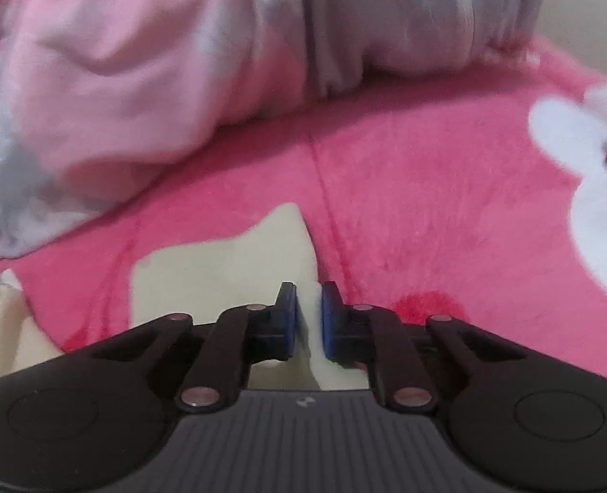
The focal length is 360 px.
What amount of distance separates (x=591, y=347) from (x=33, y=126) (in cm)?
34.5

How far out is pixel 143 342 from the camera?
78 millimetres

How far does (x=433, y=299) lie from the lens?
0.509 feet

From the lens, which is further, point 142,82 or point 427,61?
point 427,61

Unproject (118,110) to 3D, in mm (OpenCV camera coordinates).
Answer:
(-119, -84, 196)

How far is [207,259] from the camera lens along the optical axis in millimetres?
170

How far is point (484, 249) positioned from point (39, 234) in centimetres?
31.3

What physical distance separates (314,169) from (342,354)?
0.477 ft

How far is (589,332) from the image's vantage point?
122 mm

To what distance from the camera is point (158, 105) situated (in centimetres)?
20.3

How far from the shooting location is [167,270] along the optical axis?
0.555 ft

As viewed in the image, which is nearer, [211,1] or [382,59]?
[211,1]

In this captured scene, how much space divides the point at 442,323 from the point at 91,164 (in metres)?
0.231

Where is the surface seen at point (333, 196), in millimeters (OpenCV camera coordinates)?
(17, -28, 203)

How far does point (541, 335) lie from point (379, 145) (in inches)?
5.81

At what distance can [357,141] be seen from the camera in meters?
0.223

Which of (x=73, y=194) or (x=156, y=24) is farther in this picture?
(x=73, y=194)

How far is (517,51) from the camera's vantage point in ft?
0.832

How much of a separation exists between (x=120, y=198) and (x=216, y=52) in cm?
12.6

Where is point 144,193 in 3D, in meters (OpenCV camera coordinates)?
(-0.115, -0.036, 0.240)

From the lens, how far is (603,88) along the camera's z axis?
0.208 metres
